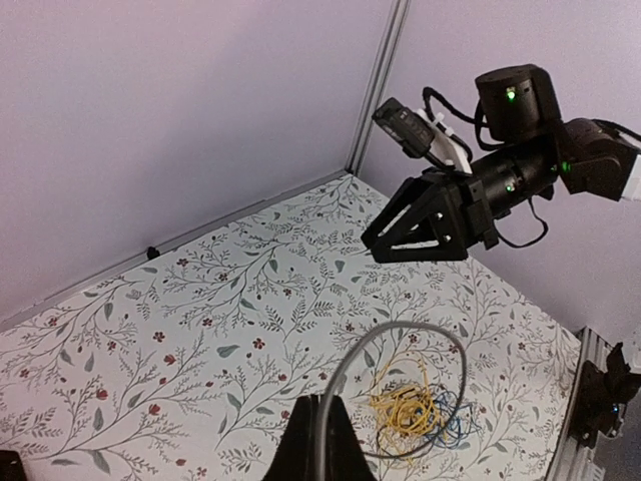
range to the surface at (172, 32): 36.8 centimeters
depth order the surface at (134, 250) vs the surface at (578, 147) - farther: the surface at (134, 250)
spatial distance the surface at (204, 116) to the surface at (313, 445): 51.7 centimeters
